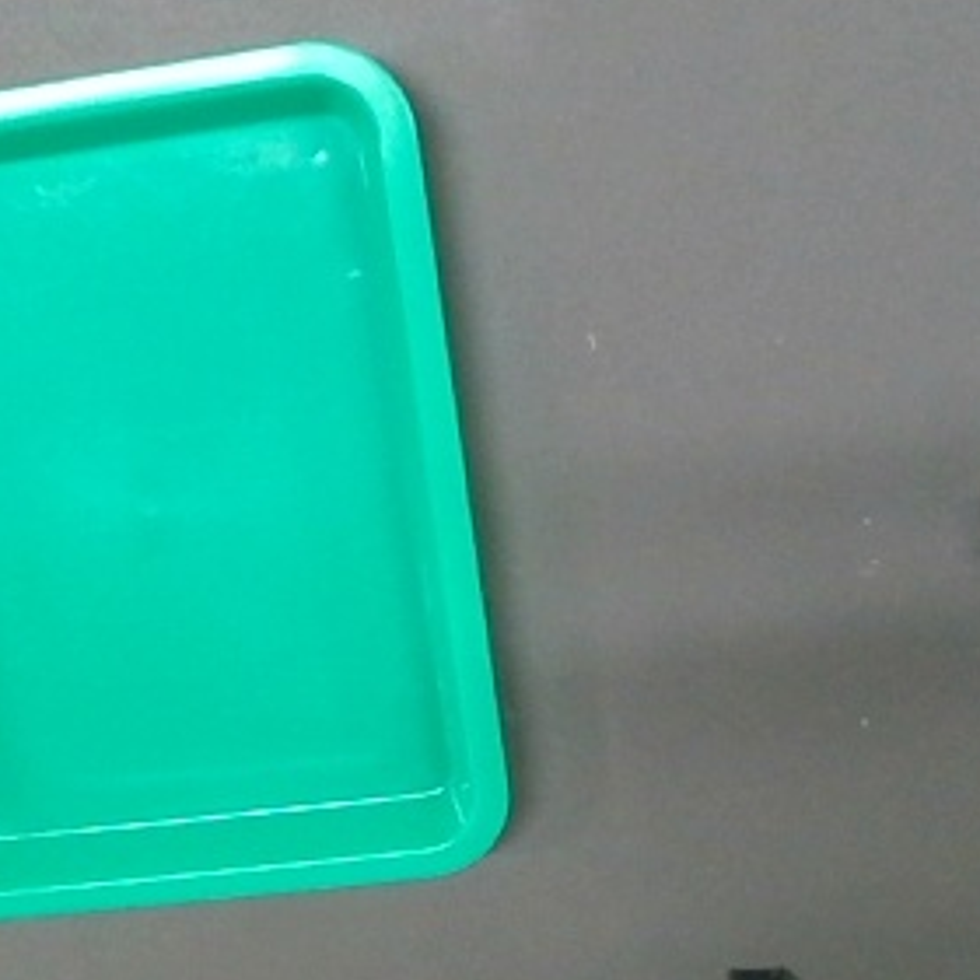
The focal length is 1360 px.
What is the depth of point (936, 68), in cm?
49.5
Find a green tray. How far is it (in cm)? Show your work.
Position in the image: (103, 344)
Edge pixels: (56, 86), (185, 899)
Size in pixels = √((185 − 56)² + (899 − 86)²) = 823 px
Real size ≈ 33.2 cm
Depth = focal length × real size / size in pixels = 1360 × 33.2 / 823 = 54.9 cm
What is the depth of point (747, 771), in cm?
57.7
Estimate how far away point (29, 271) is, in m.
0.534
